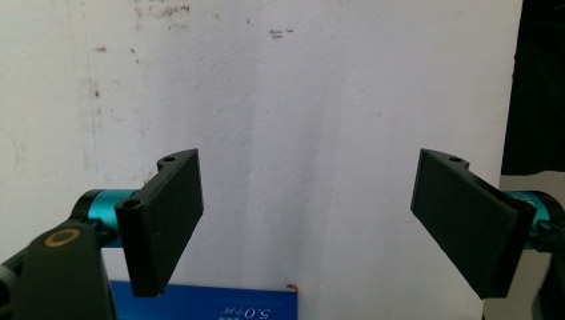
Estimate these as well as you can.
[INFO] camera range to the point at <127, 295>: 21 centimetres
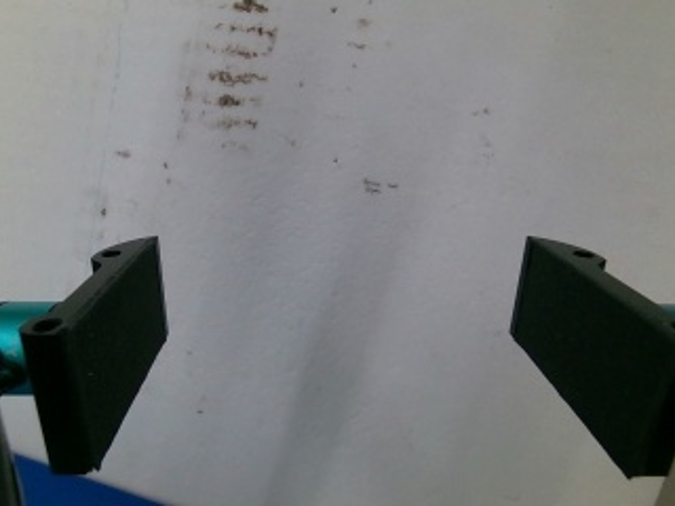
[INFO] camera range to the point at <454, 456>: 23 centimetres
